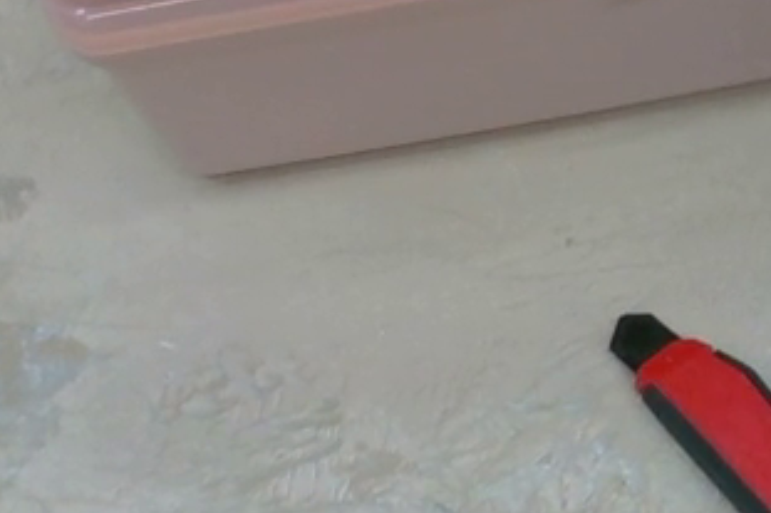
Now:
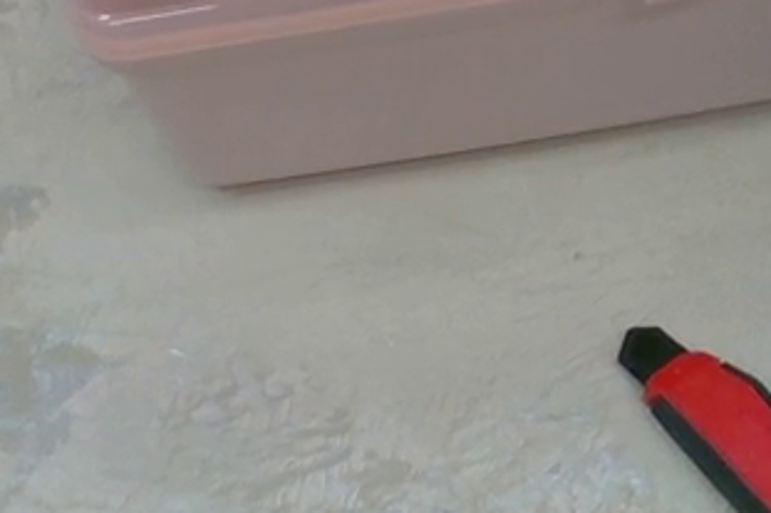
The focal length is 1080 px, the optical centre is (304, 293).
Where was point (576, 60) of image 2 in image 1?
[564, 44]
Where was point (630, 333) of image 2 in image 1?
[622, 320]
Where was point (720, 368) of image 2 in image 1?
[712, 355]
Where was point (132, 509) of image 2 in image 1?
[123, 503]
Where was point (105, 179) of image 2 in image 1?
[93, 169]
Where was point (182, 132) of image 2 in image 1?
[166, 123]
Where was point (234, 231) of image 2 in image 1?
[223, 220]
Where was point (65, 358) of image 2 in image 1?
[55, 351]
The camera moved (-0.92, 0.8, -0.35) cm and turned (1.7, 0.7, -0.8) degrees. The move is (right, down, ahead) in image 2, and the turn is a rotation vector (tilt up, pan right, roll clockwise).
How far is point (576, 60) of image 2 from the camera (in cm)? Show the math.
Same point in image 1: (564, 44)
Lens distortion: small
With the camera's turn undone = (564, 44) rotated by (-1.7, -0.7, 0.8) degrees = (552, 82)
Disparity in x = 552 - 576 = -24 px
Pixels from centre = 552 - 304 = 248 px
Depth = (focal length * move right - pixels from centre * move ahead) / disparity = (1080 * (-0.92) - 248 * (-0.35)) / (-24) = (-993.6 - (-86.8)) / (-24) = -906.8 / (-24) = 37.8 cm
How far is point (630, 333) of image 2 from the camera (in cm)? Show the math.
Same point in image 1: (622, 320)
Lens distortion: small
With the camera's turn undone = (622, 320) rotated by (-1.7, -0.7, 0.8) degrees = (607, 356)
Disparity in x = 607 - 630 = -23 px
Pixels from centre = 607 - 304 = 303 px
Depth = (focal length * move right - pixels from centre * move ahead) / disparity = (1080 * (-0.92) - 303 * (-0.35)) / (-23) = (-993.6 - (-106.05)) / (-23) = -887.55 / (-23) = 38.6 cm
